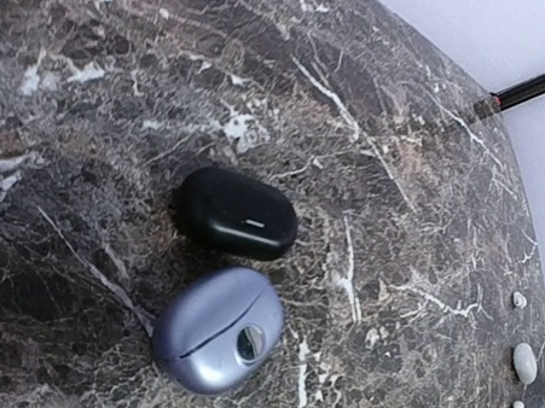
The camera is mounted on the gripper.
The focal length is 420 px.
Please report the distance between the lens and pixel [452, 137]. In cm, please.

48cm

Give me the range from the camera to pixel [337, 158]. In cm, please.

29cm

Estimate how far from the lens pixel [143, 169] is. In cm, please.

19cm

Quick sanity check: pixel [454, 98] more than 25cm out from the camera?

yes

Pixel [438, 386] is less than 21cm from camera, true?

no

